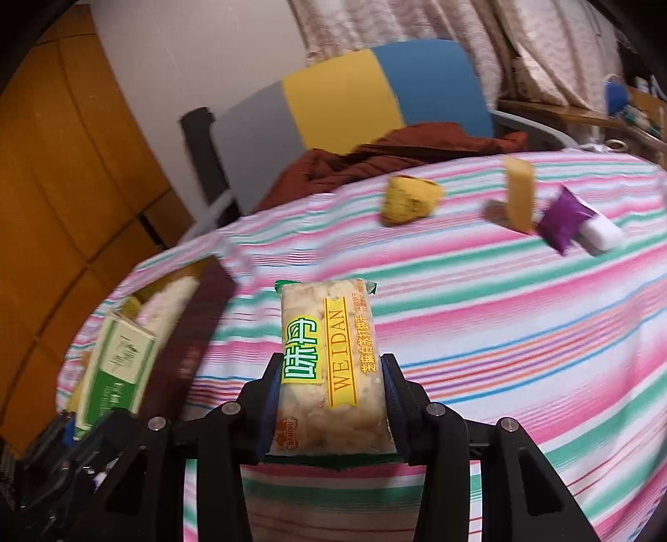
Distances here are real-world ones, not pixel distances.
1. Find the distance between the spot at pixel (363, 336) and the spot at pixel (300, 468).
~94 millimetres
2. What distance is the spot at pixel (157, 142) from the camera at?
~1028 millimetres
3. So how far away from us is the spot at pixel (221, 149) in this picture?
~900 millimetres
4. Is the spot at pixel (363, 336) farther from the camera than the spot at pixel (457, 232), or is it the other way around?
the spot at pixel (457, 232)
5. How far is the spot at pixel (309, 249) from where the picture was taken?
~311 millimetres
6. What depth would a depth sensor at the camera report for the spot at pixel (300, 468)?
~128 millimetres
